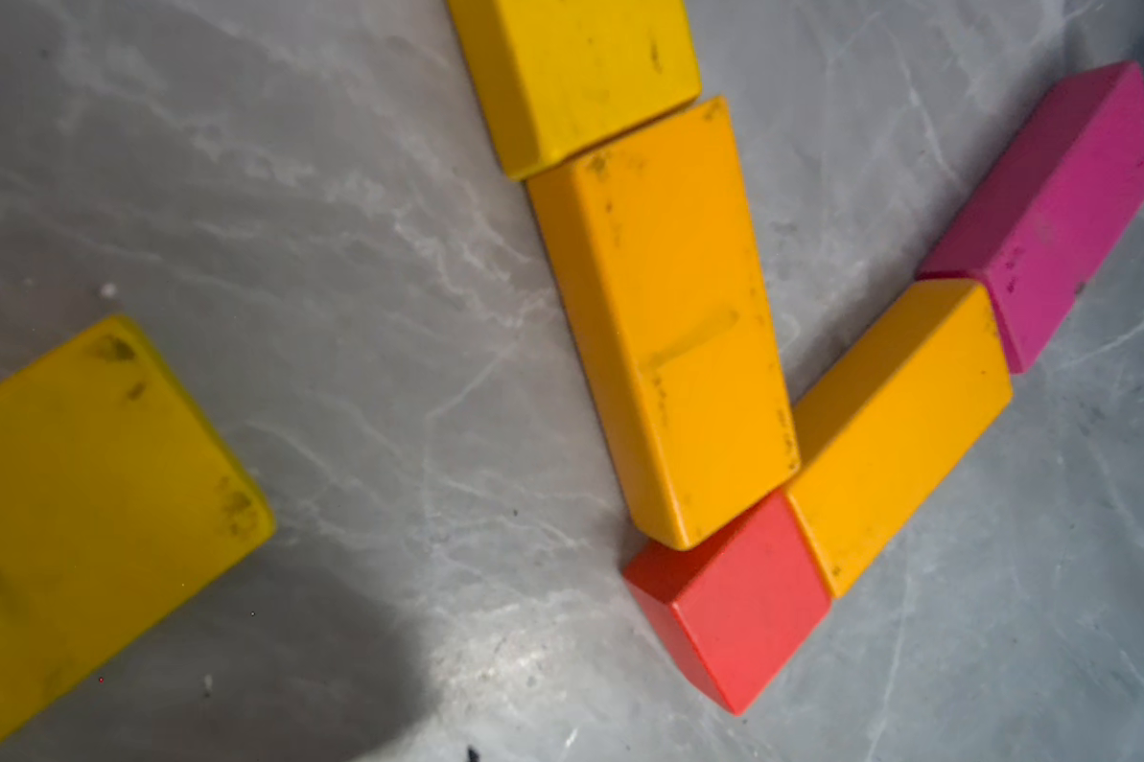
**Checking: how far is the long yellow block at (644, 208) from my camera right now? Round it.**
4 inches

**From this vantage point, how far off is the pink block at (1040, 223)? Round it.**
5 inches

**Does the long yellow block at (644, 208) have a width larger than 0.6 inches?**
Yes

**Find the depth of the red cube at (734, 599). Round it.**
5 inches

